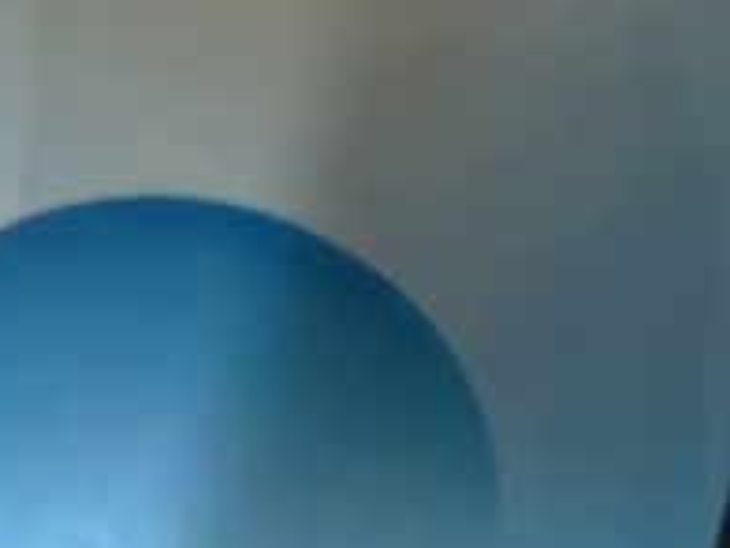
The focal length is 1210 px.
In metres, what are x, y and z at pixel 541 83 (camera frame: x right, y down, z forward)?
(0.010, -0.011, 0.075)

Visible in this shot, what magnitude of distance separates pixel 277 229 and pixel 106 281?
11mm

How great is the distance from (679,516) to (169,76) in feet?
0.141

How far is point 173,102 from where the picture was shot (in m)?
0.072

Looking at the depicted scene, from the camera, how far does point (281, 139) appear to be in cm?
7.4

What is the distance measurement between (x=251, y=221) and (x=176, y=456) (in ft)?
0.051

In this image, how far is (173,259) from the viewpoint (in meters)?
0.073

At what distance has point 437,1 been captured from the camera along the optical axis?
2.88 inches

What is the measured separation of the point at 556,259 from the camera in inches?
3.04

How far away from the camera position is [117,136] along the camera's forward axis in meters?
0.072

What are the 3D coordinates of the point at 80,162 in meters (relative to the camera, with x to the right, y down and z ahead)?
(-0.017, -0.007, 0.072)

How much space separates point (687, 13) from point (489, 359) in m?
0.023

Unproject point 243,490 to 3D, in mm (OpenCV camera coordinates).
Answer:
(-8, 14, 77)

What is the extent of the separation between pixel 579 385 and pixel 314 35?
27 millimetres

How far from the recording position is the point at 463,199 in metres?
0.076

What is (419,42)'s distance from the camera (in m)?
0.074

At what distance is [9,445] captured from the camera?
2.91 inches
